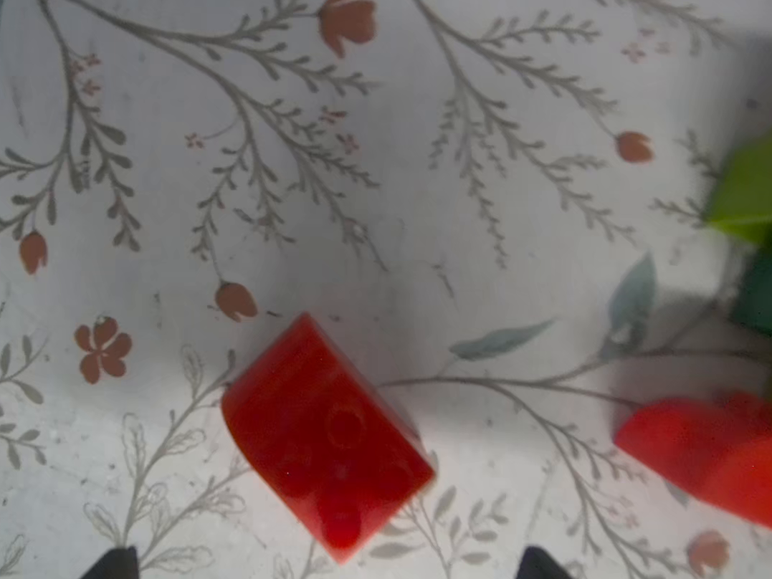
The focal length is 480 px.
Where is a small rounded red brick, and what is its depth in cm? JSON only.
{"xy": [322, 438], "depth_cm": 11.4}
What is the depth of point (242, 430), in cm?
11.8
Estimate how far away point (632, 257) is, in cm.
12.7
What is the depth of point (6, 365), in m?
0.136
